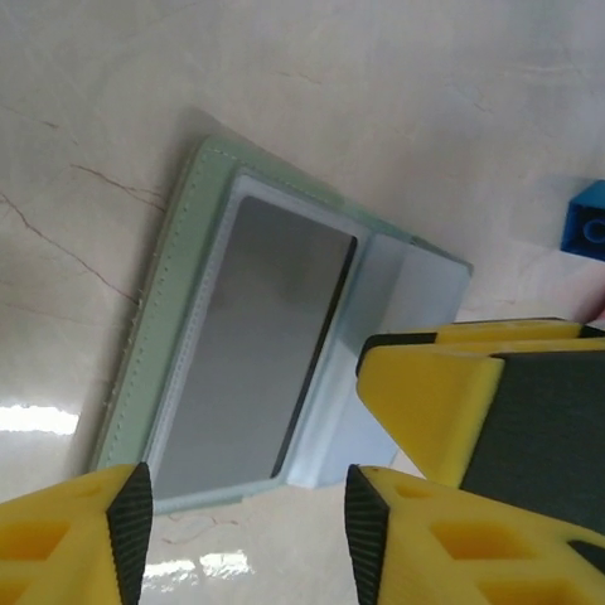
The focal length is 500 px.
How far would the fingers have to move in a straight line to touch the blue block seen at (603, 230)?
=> 0.274 metres away.
